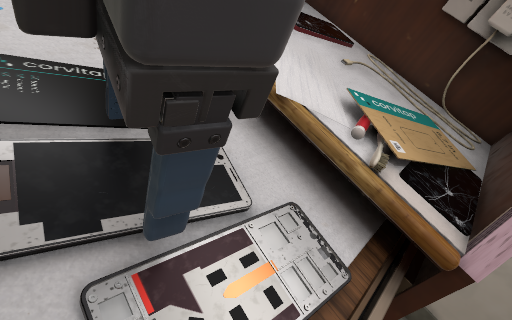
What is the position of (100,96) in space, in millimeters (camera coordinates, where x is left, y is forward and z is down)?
(120, 232, -49)

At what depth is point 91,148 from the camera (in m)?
0.191

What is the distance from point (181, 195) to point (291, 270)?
4.38 inches

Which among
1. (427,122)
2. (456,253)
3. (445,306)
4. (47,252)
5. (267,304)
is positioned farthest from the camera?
(445,306)

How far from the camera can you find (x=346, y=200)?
0.291 metres

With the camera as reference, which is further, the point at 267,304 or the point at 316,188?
the point at 316,188

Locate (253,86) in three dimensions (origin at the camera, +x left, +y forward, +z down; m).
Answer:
(0.001, 0.096, -0.023)

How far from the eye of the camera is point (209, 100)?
9.2 cm

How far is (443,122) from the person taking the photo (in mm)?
493

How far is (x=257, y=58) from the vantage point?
0.087m

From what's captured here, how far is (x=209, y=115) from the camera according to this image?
0.097 m

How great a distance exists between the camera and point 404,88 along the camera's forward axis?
53.5 cm

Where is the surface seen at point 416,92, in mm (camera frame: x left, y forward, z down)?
(-298, 557, -125)

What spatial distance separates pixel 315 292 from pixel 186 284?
0.280 feet

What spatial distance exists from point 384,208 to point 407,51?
0.458 meters

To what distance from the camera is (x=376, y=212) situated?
0.301m

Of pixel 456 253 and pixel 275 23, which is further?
pixel 456 253

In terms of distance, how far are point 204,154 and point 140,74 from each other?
0.138ft

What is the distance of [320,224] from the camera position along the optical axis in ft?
0.819

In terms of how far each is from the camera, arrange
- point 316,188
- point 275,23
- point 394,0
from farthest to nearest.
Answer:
point 394,0 > point 316,188 > point 275,23

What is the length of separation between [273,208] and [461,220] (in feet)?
0.569

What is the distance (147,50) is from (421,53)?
62.5cm
